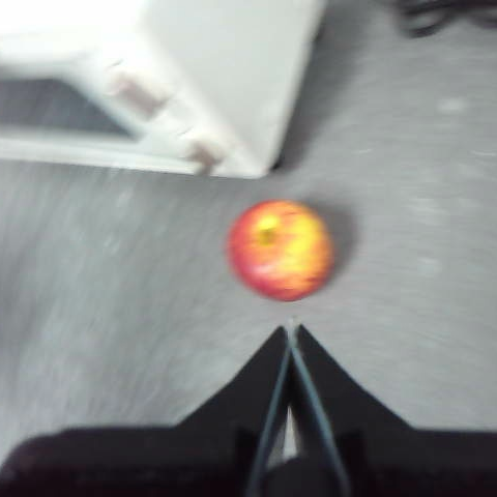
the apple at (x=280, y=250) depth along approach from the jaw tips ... 19 centimetres
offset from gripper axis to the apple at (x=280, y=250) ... left: 1 centimetre and down: 5 centimetres
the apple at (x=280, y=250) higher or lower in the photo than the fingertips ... higher
